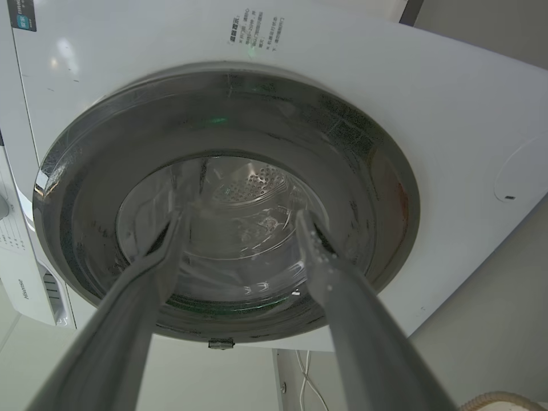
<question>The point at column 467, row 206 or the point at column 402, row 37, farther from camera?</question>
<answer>The point at column 467, row 206</answer>
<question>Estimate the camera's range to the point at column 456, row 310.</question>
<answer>Approx. 59.4 cm</answer>
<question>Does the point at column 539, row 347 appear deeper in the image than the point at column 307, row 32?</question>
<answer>Yes</answer>
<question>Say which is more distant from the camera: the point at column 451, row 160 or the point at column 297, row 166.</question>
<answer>The point at column 451, row 160</answer>
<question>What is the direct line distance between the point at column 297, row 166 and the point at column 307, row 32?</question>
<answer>Approx. 12.6 cm</answer>
